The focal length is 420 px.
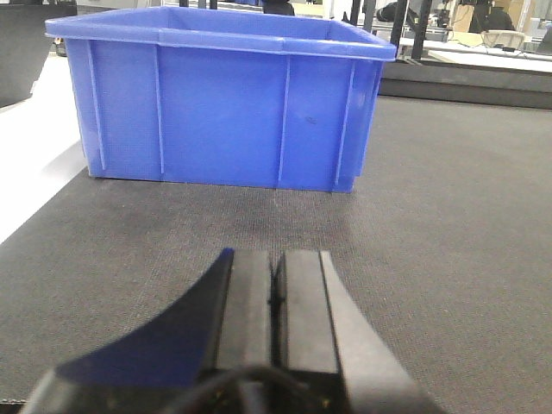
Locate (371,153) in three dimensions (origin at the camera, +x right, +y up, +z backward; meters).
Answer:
(0.161, 0.052, -0.652)

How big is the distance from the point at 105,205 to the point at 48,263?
10.5 centimetres

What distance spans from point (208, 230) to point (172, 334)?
1.106ft

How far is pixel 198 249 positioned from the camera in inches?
14.97

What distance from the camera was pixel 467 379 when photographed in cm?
27.0

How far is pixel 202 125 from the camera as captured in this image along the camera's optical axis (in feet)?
1.548

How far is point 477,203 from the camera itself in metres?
0.519

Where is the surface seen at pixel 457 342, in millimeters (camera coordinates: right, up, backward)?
(133, -108, -298)

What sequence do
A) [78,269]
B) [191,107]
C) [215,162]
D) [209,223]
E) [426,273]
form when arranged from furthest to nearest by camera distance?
[215,162]
[191,107]
[209,223]
[426,273]
[78,269]

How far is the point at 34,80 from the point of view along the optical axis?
90.0 centimetres

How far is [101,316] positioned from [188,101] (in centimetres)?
24.5

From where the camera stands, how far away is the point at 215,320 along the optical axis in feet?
0.264

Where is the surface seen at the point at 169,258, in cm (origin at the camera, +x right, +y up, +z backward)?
(-8.2, -6.0, -36.5)

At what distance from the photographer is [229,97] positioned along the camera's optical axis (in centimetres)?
45.7

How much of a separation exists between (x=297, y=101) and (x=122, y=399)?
42.5 cm

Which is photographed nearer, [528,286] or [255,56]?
[528,286]

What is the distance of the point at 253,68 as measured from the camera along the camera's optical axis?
1.451 feet

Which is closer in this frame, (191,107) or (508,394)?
(508,394)

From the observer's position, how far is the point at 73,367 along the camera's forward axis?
66 mm

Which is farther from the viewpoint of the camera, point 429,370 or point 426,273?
point 426,273

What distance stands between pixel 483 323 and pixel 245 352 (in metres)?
0.305

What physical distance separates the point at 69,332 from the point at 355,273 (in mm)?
222

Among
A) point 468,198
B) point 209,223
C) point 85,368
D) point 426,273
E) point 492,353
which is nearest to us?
point 85,368
